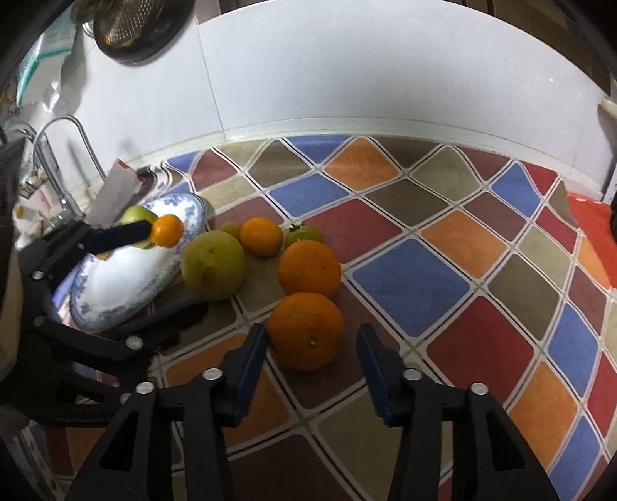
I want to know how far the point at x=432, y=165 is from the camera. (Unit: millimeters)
245 millimeters
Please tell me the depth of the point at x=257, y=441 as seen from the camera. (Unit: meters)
0.105 meters
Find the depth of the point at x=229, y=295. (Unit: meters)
0.159 meters
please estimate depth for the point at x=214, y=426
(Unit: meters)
0.053 meters
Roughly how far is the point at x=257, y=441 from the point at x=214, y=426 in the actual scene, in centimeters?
7.3 centimeters
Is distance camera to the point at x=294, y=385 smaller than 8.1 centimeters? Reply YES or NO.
NO
